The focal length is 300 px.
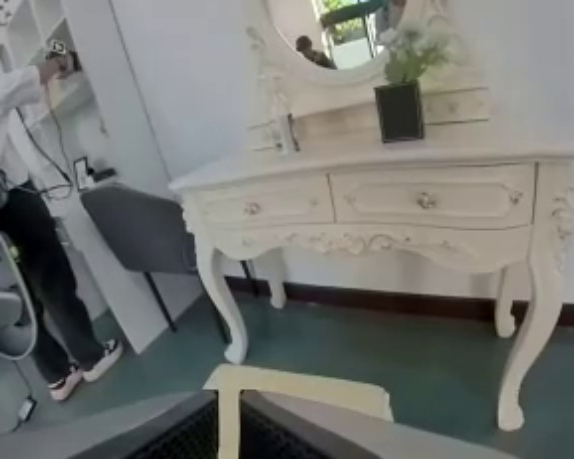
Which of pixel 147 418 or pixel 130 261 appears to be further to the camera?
pixel 130 261

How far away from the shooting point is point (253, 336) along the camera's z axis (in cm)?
126.2

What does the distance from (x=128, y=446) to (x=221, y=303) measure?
99.2 cm

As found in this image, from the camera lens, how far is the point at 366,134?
0.788 m

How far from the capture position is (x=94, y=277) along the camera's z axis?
1067 mm

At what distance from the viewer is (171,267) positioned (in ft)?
3.402

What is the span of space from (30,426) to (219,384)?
45.94 inches

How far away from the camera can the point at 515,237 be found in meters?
0.519

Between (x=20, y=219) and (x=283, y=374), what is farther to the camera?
(x=20, y=219)

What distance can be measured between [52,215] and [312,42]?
115.5 cm

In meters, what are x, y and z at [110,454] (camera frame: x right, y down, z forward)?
(-0.042, 0.056, 0.056)

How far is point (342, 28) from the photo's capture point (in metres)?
0.850

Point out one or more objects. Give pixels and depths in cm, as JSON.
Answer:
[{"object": "table", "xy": [402, 197], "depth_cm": 59.2}]

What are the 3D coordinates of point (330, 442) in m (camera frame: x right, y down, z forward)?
(0.013, 0.056, 0.071)

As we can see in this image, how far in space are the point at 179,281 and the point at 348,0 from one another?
55.58 inches

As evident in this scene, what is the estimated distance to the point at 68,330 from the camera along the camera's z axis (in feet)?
3.484

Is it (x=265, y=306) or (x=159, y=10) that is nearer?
(x=159, y=10)

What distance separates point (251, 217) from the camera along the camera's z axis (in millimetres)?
771
